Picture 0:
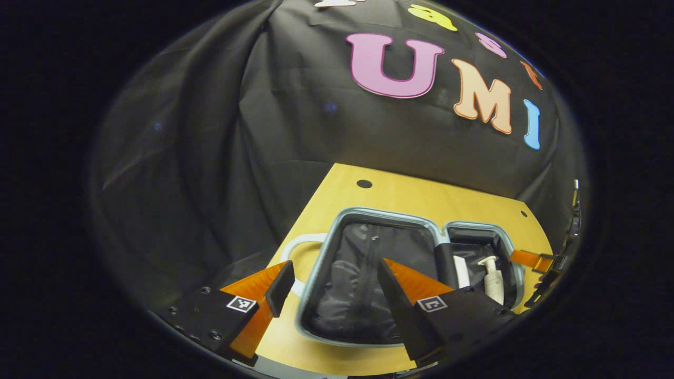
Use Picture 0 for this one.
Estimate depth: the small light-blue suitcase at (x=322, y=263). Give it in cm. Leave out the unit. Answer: 23.5
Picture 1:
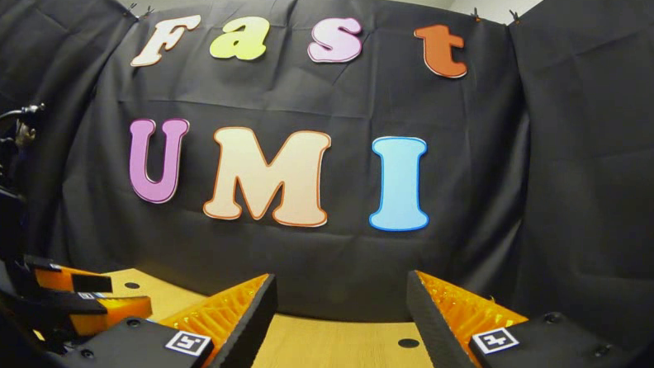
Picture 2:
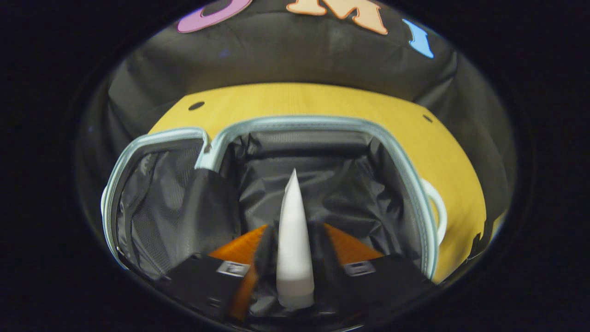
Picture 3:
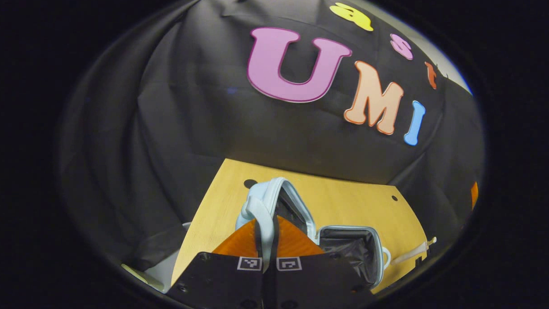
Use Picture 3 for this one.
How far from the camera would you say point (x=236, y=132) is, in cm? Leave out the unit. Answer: 53.3
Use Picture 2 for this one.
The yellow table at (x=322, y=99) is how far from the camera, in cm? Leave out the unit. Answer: 37.4
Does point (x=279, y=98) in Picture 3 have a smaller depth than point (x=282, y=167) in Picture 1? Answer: Yes
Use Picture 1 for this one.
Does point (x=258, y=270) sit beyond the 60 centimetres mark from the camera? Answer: Yes
